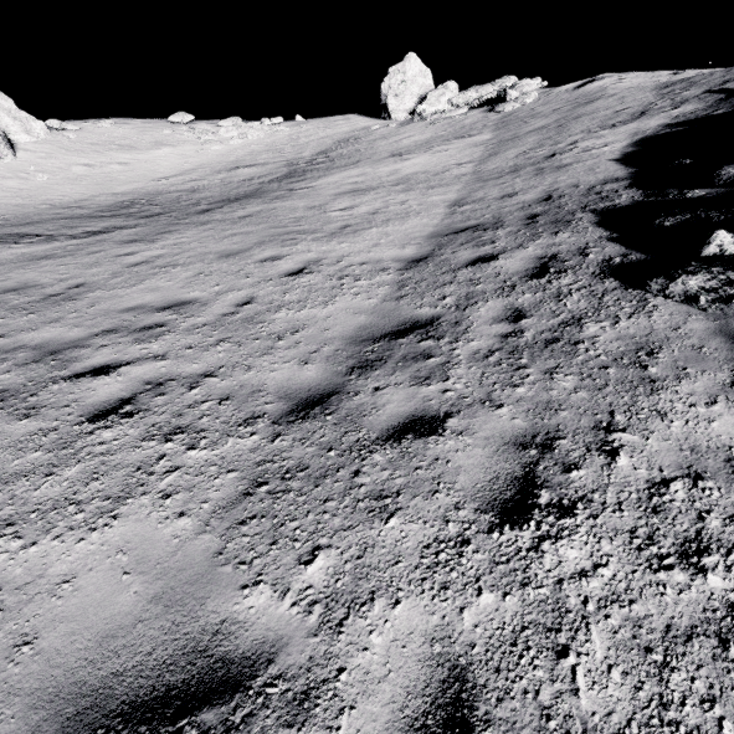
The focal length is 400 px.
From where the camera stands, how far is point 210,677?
2.09 meters

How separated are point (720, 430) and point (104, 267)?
417 inches

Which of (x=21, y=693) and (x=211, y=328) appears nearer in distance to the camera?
(x=21, y=693)

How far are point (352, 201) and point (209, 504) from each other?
10.5 meters

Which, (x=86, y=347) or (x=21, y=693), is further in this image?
(x=86, y=347)

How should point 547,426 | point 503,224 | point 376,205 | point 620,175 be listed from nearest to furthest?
1. point 547,426
2. point 503,224
3. point 620,175
4. point 376,205

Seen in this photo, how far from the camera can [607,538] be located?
2.52 m

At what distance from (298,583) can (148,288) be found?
22.1 feet

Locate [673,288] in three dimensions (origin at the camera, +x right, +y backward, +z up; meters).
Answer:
(3.59, -4.76, 0.91)

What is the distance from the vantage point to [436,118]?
20777mm

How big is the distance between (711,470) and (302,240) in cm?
812

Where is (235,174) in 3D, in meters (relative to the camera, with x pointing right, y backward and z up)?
(-6.18, -18.61, 9.00)

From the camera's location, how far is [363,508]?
2.87m

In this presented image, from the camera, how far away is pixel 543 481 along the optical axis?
2897 mm

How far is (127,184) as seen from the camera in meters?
18.8

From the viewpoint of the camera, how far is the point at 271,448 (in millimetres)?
3570

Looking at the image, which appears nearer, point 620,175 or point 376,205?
point 620,175

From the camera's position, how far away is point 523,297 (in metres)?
5.39

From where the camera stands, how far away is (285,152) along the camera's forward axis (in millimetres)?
21699

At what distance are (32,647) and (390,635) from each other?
2116mm

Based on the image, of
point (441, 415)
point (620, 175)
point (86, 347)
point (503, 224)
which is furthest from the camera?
point (620, 175)

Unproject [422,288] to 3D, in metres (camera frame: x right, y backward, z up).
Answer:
(0.85, -6.17, 1.20)

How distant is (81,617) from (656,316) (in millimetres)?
5856
